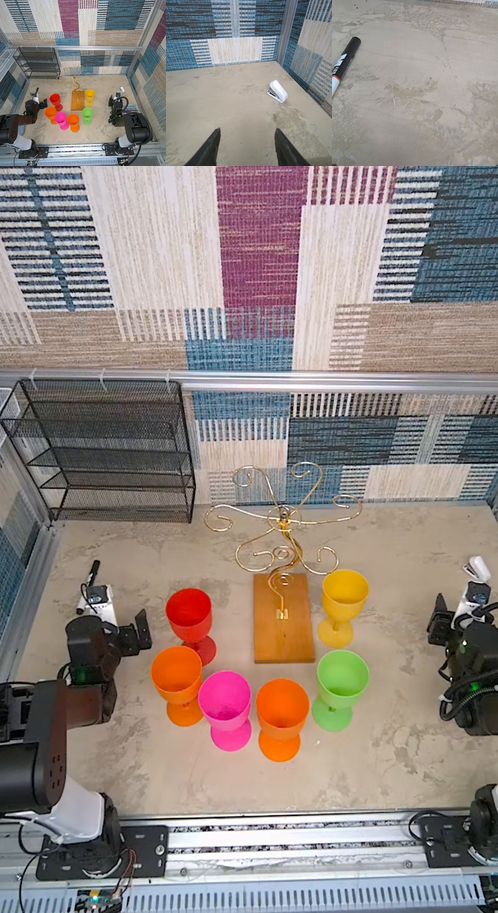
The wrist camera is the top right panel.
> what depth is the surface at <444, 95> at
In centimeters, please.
21.4 cm.
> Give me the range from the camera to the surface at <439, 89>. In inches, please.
8.6 in.
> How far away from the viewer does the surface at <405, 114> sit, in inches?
7.6 in.
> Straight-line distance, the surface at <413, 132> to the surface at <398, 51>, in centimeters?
13.1 cm.
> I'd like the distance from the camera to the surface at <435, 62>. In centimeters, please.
25.1 cm.
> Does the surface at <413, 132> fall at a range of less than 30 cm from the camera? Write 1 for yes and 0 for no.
1
